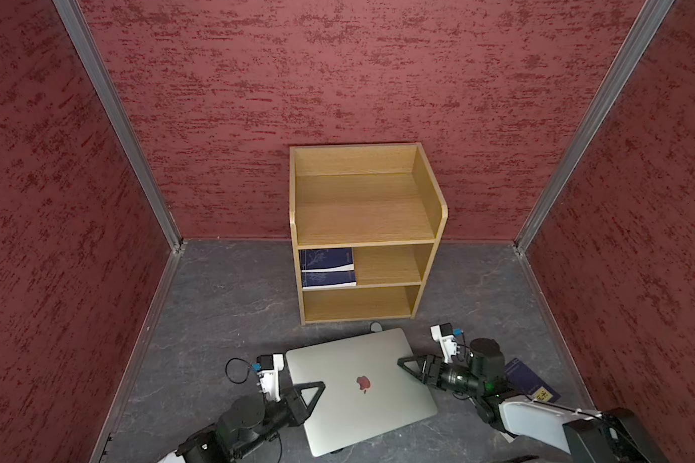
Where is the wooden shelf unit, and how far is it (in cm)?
(367, 220), 82.8 cm
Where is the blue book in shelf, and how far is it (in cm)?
(320, 268), 90.3 cm
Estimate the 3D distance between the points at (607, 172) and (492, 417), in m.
0.68
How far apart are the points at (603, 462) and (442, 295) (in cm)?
68.1
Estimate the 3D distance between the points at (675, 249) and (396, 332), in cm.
58.1
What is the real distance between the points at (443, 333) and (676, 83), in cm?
67.5
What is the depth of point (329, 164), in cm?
90.6
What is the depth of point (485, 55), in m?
0.82
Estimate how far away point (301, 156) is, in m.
0.88
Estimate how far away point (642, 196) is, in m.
0.79
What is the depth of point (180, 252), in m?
1.23
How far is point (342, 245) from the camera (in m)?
0.77
